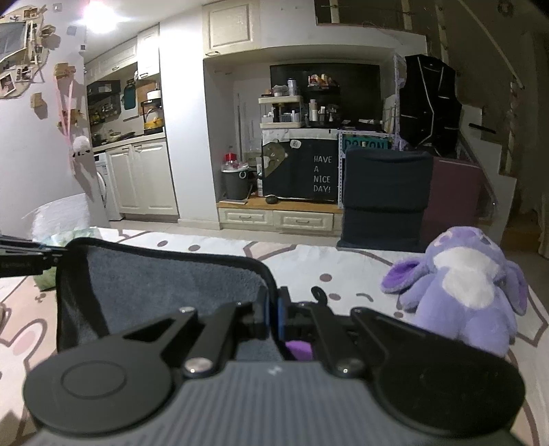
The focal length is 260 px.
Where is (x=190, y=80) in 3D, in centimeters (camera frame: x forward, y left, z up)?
(172.3, 68.1, 123.7)

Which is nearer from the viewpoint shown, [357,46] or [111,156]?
[357,46]

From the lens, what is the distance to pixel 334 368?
0.06m

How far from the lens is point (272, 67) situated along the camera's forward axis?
1.93 m

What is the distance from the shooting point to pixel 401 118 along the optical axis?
147.0 centimetres

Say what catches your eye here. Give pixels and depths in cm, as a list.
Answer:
- purple plush toy (463, 285): 24.3 cm

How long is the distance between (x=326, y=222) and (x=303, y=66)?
4.511 feet

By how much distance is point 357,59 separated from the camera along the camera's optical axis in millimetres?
1659

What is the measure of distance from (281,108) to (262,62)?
561 mm

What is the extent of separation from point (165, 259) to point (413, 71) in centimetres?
187.7

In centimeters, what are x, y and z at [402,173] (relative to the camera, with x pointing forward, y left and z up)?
(92.4, -52.0, 24.1)

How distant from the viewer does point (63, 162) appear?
805 millimetres

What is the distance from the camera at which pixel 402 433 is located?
3.2 centimetres

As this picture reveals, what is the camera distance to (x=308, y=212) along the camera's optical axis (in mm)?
2003

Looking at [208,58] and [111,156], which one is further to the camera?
[111,156]

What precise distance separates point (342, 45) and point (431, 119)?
2.621 ft

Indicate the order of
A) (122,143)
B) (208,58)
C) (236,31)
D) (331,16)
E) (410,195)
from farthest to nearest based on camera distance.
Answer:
(122,143), (208,58), (236,31), (331,16), (410,195)

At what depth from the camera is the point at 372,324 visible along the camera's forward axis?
0.08 m
